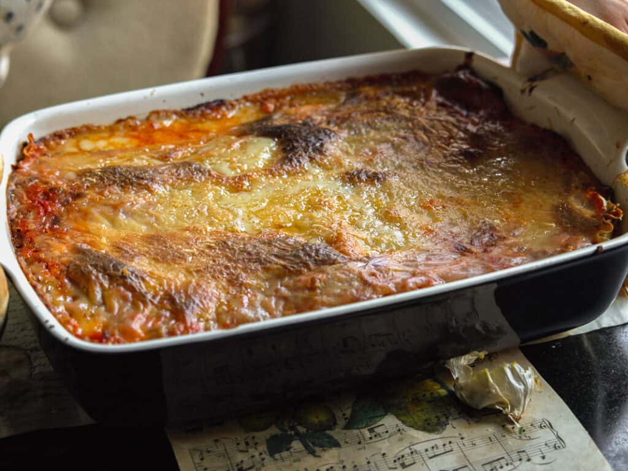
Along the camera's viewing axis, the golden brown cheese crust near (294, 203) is fifty-five centimetres out.
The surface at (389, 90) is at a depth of sixty-six centimetres.
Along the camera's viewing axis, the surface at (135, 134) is sixty-one centimetres out.
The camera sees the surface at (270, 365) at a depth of forty-six centimetres.
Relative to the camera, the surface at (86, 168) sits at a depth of fifty-seven centimetres.
